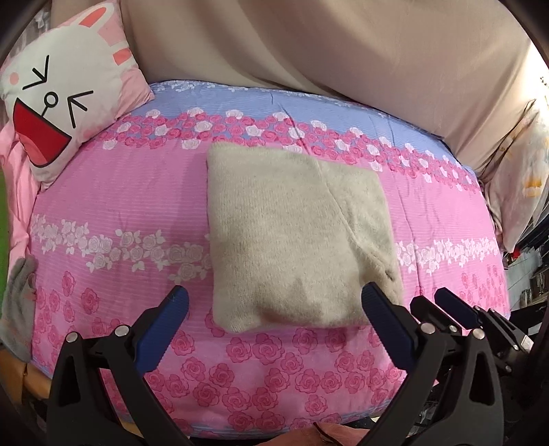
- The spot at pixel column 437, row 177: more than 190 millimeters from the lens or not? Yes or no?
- Yes.
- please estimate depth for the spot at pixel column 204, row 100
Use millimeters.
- 427 millimeters.
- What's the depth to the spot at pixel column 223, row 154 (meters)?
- 0.301 meters.
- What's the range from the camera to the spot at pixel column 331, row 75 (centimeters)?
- 43.8 centimeters.
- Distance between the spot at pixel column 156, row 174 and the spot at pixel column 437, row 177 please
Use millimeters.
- 689 millimeters.
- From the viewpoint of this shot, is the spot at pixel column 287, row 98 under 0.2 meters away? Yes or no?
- No.
